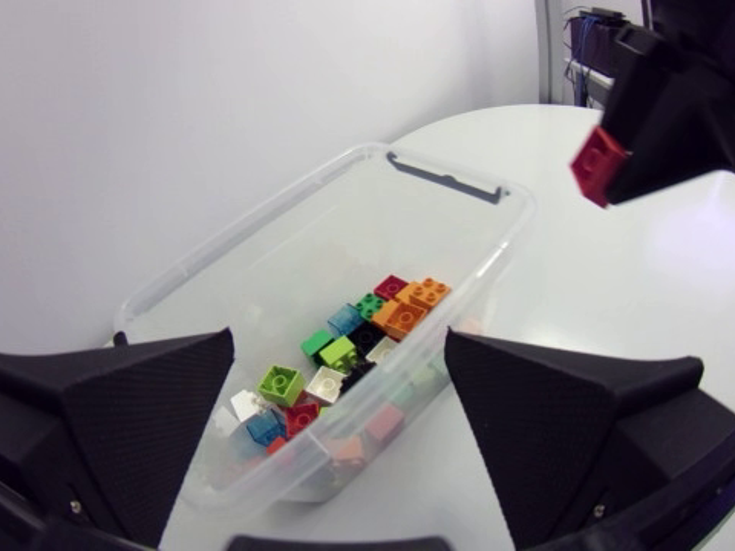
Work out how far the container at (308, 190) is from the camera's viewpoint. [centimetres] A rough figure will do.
The depth is 30cm.
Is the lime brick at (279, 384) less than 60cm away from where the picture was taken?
Yes
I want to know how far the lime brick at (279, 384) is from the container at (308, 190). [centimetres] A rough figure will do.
Somewhere around 18cm.
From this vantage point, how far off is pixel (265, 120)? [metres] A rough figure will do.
Roughly 0.50m from the viewpoint.
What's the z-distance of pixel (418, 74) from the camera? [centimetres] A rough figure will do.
The camera is 70cm from pixel (418, 74).
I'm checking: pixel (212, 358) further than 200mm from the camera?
No
